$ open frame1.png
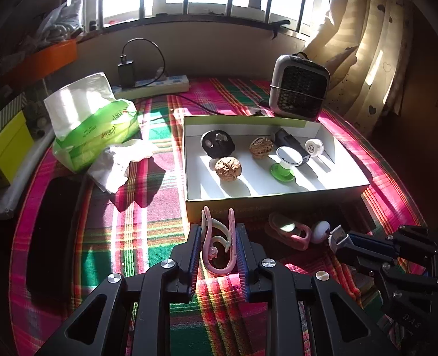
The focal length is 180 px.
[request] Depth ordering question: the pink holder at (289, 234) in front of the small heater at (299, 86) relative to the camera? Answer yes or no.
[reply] Yes
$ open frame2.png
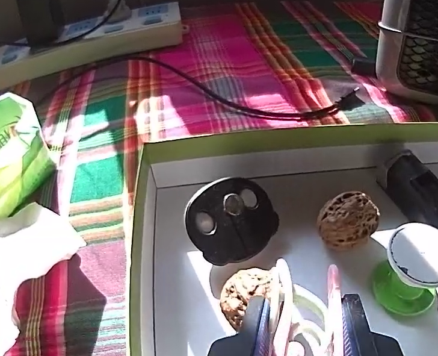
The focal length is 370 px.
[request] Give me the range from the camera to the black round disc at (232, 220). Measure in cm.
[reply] Approx. 17.8 cm
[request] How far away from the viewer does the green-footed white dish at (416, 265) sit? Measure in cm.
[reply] Approx. 13.4 cm
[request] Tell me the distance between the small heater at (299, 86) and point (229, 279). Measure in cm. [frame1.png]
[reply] Approx. 33.7 cm
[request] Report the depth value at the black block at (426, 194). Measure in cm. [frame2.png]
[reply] Approx. 17.5 cm
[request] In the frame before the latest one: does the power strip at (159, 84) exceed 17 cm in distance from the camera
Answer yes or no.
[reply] Yes
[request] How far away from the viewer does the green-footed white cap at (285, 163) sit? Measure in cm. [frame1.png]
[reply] Approx. 20.1 cm
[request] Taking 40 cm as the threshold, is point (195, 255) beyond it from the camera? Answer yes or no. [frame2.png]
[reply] No
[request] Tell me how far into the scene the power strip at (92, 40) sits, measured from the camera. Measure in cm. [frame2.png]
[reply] Approx. 34.6 cm
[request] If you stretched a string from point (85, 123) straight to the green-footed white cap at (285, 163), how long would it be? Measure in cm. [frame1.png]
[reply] Approx. 28.3 cm
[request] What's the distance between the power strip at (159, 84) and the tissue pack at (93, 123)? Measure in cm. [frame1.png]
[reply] Approx. 21.8 cm
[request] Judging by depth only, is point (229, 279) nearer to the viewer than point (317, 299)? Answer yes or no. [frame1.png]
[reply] No
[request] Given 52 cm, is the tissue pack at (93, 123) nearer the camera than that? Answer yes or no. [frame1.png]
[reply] Yes
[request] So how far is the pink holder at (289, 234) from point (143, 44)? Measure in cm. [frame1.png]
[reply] Approx. 60.8 cm
